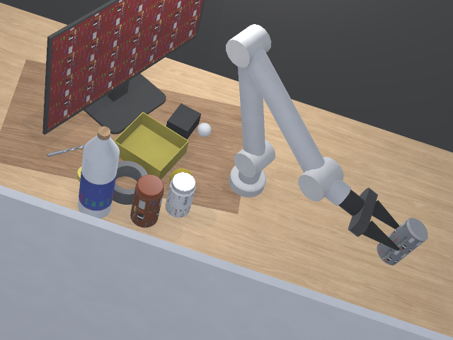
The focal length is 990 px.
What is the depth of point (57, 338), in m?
2.421
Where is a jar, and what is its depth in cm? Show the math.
Pixel: (147, 201)
Opposite edges: (133, 198), (160, 203)
Apparent size = √((160 - 133)² + (203 - 198)²) = 27 px
Actual size ≈ 7.2 cm
Depth = focal length × actual size / apparent size = 990 × 7.2 / 27 = 264.0 cm
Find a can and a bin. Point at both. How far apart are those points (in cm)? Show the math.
Can: pixel (403, 241), depth ≈ 238.2 cm
Bin: pixel (151, 145), depth ≈ 275.1 cm
Gap in the image plane ≈ 67.7 cm
Depth gap = 275.1 - 238.2 = 36.9 cm
Total distance = √(gap in the image plane² + depth gap²) = √(67.7² + 36.9²) = 77.1 cm
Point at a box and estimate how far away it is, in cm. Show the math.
Pixel: (184, 120)
Opposite edges: (173, 113), (195, 127)
Apparent size = √((195 - 173)² + (127 - 113)²) = 26 px
Actual size ≈ 7.5 cm
Depth = focal length × actual size / apparent size = 990 × 7.5 / 26 = 285.6 cm
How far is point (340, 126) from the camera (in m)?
2.926
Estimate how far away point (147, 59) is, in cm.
277.8
